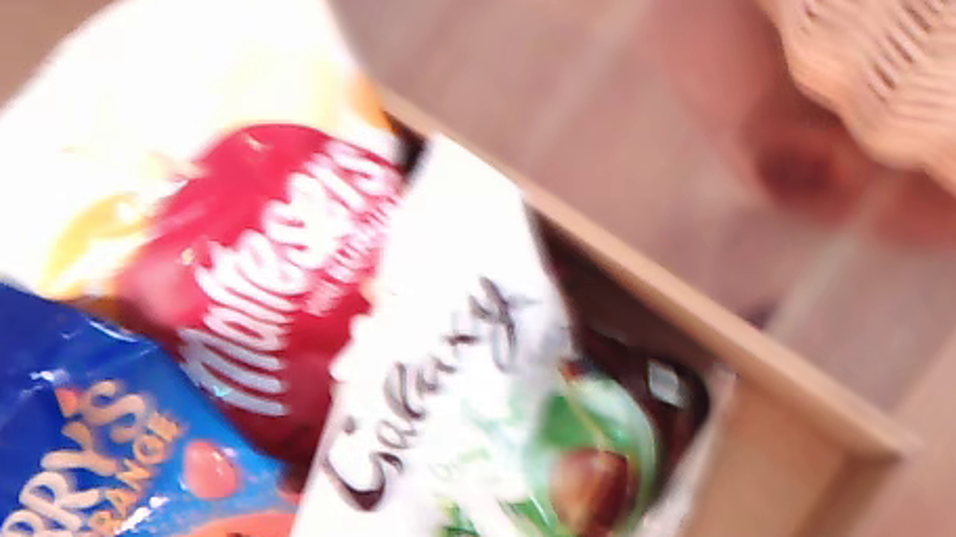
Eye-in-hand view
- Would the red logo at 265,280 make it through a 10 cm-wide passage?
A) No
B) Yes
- B) Yes
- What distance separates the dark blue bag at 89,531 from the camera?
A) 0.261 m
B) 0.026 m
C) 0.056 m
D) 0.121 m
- A) 0.261 m
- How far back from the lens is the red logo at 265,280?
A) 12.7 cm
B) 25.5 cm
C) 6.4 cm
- B) 25.5 cm
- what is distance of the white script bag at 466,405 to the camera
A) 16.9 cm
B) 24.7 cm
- B) 24.7 cm
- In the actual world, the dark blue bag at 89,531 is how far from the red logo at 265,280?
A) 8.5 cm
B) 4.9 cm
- A) 8.5 cm
